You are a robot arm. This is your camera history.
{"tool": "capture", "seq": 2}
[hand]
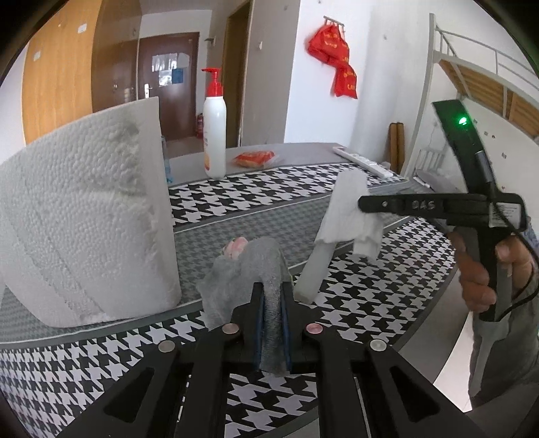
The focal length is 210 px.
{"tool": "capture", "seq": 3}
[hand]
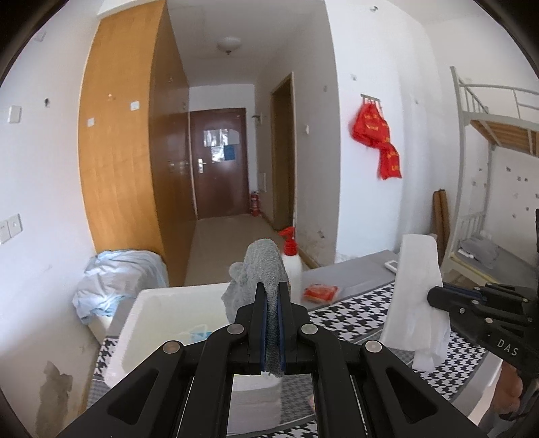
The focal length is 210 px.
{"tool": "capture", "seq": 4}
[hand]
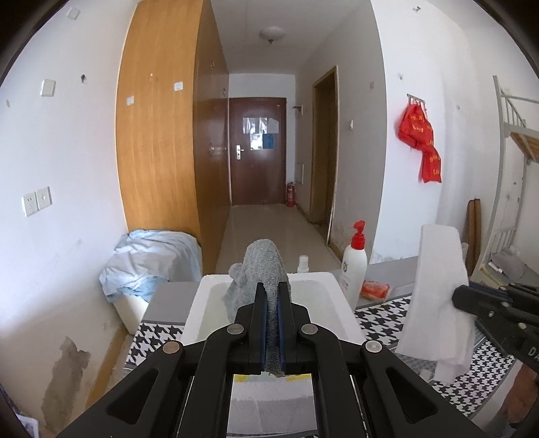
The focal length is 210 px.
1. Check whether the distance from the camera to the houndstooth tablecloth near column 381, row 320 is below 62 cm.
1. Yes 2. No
1.
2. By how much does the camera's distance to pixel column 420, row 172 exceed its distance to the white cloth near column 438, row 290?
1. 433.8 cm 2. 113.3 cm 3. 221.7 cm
2.
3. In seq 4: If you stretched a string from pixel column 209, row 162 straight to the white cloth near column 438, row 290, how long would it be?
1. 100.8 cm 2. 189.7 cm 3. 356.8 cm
2.
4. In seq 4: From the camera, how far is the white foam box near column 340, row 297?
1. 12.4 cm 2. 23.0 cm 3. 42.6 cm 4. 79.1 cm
2.
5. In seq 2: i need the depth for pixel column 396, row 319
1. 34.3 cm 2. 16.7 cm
2.
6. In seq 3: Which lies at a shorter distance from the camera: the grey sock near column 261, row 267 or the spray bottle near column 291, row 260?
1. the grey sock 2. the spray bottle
1.
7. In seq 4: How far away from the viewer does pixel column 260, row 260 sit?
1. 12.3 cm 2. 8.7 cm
1.
